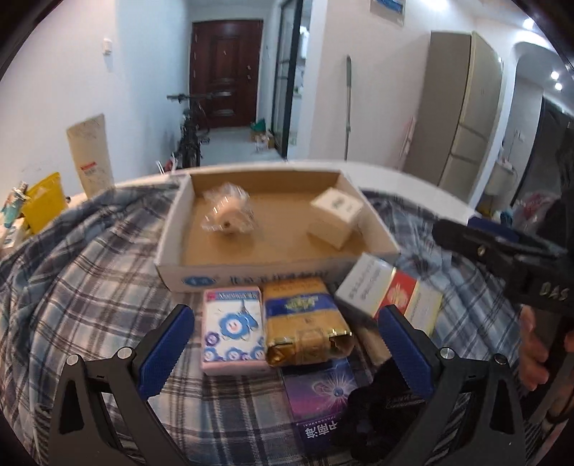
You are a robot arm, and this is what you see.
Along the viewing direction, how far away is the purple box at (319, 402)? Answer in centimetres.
approximately 11.6 centimetres
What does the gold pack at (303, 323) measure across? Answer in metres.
approximately 0.052 metres
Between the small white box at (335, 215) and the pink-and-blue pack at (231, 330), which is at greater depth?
the small white box
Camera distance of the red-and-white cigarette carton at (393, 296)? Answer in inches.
approximately 6.2 inches
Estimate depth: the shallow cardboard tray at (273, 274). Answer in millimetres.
approximately 194 millimetres
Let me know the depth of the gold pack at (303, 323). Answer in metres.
approximately 0.132 metres
